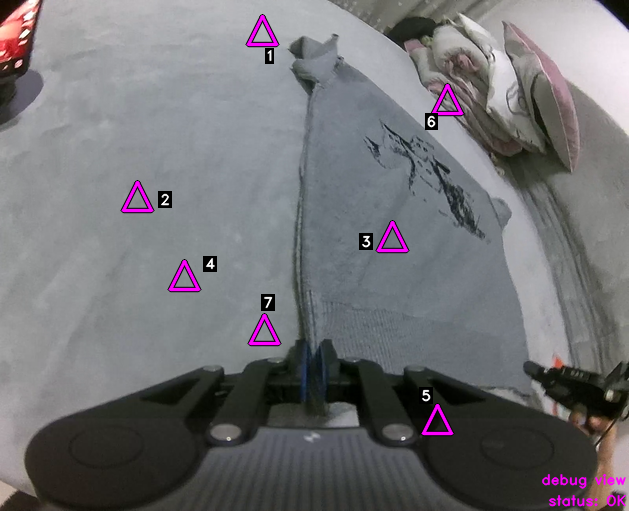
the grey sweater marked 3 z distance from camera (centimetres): 25.7
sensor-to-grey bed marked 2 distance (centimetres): 14.2
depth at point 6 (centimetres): 81.9
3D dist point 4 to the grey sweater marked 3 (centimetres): 18.4
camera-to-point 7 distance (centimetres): 15.3
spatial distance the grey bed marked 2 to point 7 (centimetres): 10.4
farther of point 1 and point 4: point 1
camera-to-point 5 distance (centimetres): 6.2
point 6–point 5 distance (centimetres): 109.4
